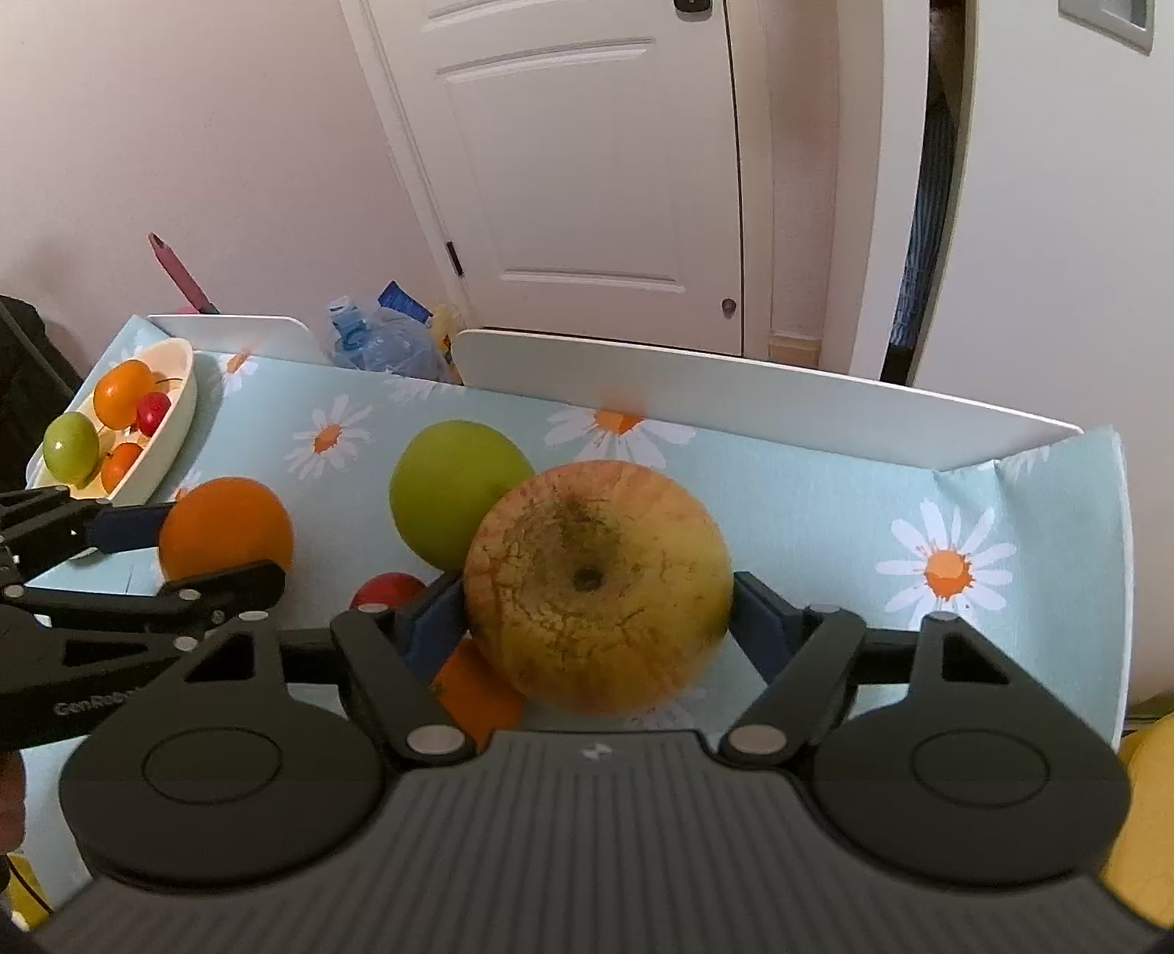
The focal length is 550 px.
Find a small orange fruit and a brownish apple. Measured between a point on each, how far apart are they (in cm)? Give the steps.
Small orange fruit: at (230, 521), depth ≈ 16.9 cm
Brownish apple: at (596, 574), depth ≈ 11.5 cm
Difference across the image ≈ 13.5 cm
Depth difference = 16.9 - 11.5 = 5.4 cm
Distance = √(difference across the image² + depth difference²) = √(13.5² + 5.4²) = 14.5 cm
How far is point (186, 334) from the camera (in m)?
0.350
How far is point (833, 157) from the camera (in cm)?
83.1
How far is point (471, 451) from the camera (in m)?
0.173
